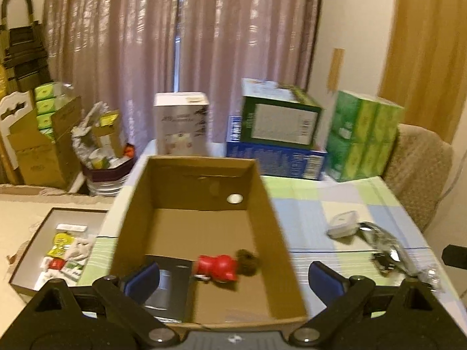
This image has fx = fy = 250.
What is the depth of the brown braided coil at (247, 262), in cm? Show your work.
True size: about 4.6 cm
Edge pixels: (247, 250), (247, 276)
Size in pixels = 276 - 250 = 26 px
Depth = focal length * true size / size in pixels = 250 * 4.6 / 26 = 44.2 cm
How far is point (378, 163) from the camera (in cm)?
73.4
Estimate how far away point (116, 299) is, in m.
0.075
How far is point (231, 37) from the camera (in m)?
1.281
